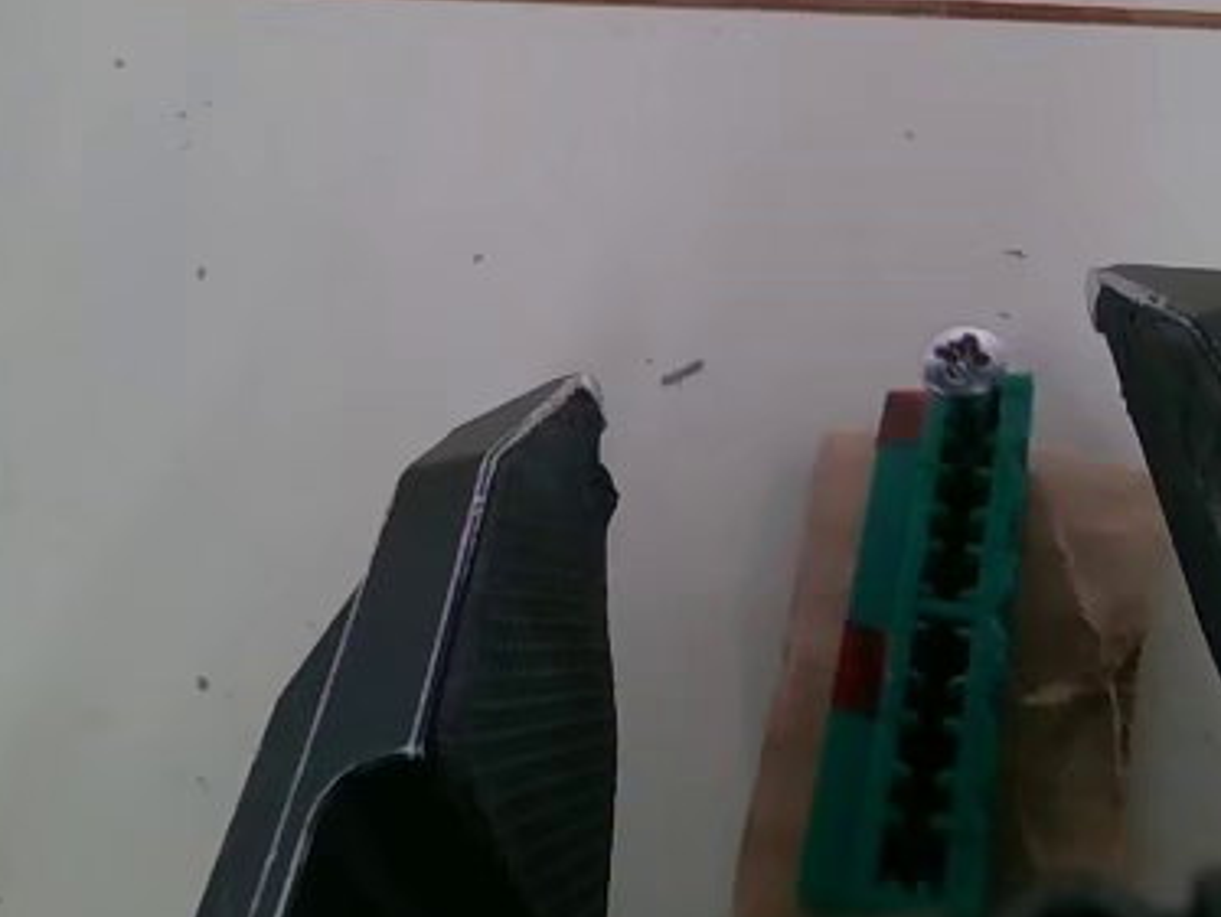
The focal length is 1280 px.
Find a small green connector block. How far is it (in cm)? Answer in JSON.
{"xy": [945, 647], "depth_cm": 9.7}
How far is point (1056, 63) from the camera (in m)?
0.14
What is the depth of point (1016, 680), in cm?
9.6
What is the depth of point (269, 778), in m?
0.07
